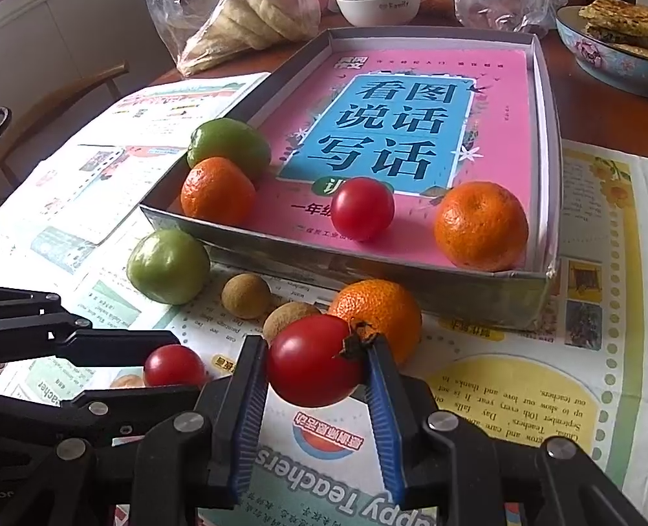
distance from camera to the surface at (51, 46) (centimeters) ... 79.7
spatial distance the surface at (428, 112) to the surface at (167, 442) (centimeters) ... 27.7
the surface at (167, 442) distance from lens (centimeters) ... 7.2
